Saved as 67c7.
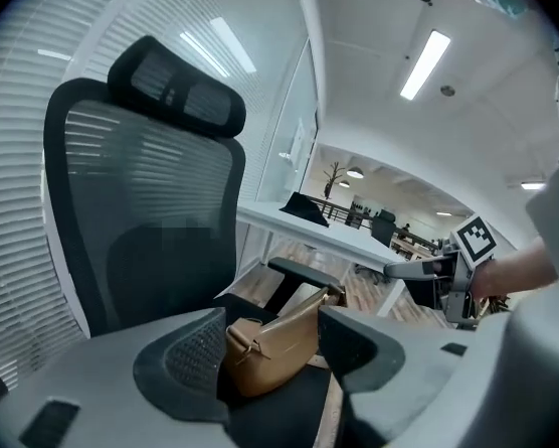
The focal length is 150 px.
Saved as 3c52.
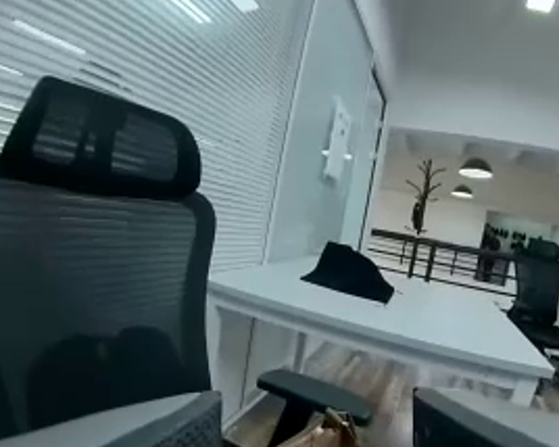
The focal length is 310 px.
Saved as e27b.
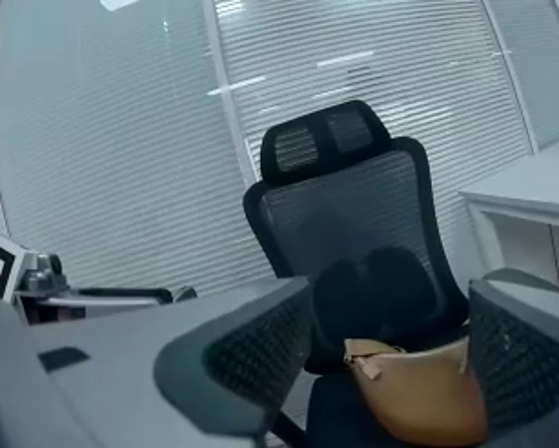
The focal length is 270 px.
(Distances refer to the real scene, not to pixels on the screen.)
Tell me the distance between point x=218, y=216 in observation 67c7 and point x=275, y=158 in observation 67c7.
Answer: approx. 99.2 centimetres
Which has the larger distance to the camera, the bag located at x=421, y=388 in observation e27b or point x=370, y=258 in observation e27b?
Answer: point x=370, y=258 in observation e27b
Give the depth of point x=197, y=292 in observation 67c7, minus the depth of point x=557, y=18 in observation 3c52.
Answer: -195.7 centimetres
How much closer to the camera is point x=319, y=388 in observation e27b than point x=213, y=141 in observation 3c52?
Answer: 22.6 centimetres
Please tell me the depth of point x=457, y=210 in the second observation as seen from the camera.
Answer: approx. 410.1 centimetres
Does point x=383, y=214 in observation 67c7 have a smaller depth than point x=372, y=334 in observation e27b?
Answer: no
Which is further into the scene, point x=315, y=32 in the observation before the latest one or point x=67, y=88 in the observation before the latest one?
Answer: point x=315, y=32 in the observation before the latest one
